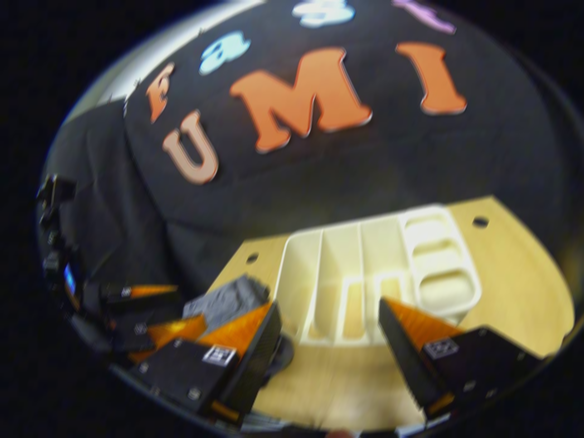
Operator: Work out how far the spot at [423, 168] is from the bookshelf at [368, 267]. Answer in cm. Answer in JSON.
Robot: {"value_cm": 37.6}
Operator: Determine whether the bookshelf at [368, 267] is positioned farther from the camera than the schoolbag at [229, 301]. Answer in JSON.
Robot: {"value": false}
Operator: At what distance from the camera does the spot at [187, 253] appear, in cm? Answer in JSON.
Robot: {"value_cm": 109.5}
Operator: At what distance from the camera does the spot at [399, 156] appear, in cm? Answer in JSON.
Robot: {"value_cm": 47.5}
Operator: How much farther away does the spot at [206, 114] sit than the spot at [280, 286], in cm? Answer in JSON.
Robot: {"value_cm": 17.1}
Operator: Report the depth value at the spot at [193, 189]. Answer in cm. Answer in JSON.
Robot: {"value_cm": 81.1}
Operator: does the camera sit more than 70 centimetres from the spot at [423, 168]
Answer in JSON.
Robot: {"value": false}
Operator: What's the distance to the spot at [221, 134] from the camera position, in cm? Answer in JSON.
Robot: {"value_cm": 59.0}
